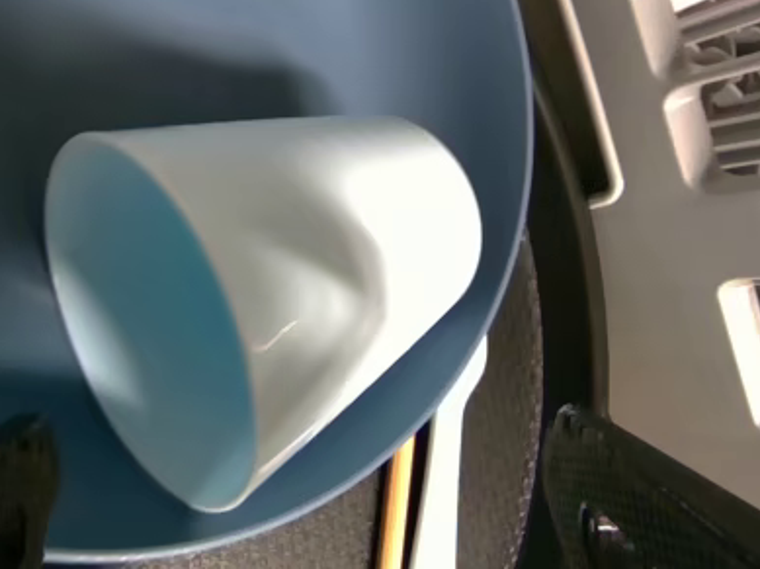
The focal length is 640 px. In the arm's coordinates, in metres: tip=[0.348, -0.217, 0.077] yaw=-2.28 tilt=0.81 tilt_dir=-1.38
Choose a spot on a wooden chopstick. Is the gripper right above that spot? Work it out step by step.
Wooden chopstick: pixel (397, 493)
Spot straight below the gripper: (264, 432)
Error right in the image ≈ 0.087 m
Error up in the image ≈ -0.037 m
Image right, in the arm's axes = (cos(yaw), sin(yaw)) = (cos(-2.28), sin(-2.28)) = (-0.651, -0.759)
Image up, in the arm's axes = (-sin(yaw), cos(yaw)) = (0.759, -0.651)
Move = error right × image right + error up × image up = 0.087 × (-0.651, -0.759) + (-0.037) × (0.759, -0.651) = (-0.085, -0.042) m
Target = tip + move = (0.348, -0.217) + (-0.085, -0.042) = (0.263, -0.259) m
Length of the move = √((-0.085)² + (-0.042)²) = 0.095 m
Lined up (within 0.02 m)? 0.095 ≥ 0.02, so no
